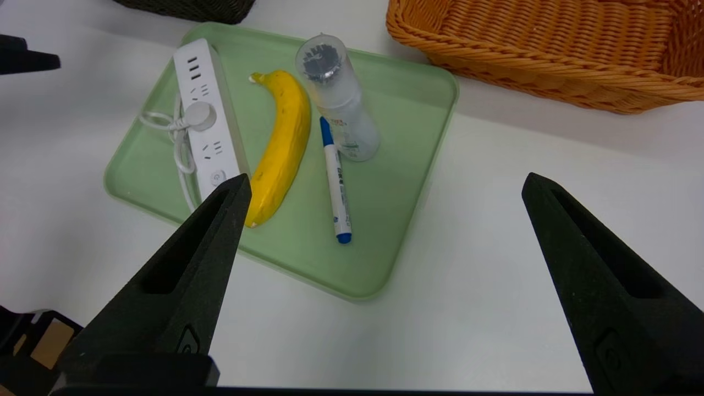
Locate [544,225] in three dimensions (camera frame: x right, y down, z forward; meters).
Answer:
(0.056, 0.007, 0.106)

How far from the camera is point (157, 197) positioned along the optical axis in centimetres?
42.8

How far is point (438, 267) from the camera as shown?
0.341m

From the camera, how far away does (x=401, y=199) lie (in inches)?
14.46

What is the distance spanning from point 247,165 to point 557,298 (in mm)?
342

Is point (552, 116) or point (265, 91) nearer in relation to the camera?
point (552, 116)

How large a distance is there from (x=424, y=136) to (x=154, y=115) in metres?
0.349

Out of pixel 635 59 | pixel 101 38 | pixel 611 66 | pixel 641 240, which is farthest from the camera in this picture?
pixel 101 38

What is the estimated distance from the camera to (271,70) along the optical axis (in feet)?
1.488

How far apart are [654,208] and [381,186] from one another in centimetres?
25.1

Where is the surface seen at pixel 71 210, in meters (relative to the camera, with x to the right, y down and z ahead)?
(-0.360, 0.013, 0.450)

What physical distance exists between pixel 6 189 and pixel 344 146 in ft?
1.579

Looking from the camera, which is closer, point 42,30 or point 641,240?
point 641,240

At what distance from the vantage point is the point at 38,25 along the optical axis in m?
0.582

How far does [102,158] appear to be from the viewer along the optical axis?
0.468m

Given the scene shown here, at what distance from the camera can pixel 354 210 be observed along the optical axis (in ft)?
1.226

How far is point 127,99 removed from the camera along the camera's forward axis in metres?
0.492

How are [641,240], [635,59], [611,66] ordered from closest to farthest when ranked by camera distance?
[611,66], [641,240], [635,59]

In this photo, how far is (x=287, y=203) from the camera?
0.391 meters

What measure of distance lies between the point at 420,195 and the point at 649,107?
0.224 metres

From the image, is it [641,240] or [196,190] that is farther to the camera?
[196,190]

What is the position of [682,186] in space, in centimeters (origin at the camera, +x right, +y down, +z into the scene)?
(29.8, -1.3, 32.2)

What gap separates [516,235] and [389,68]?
0.765 feet
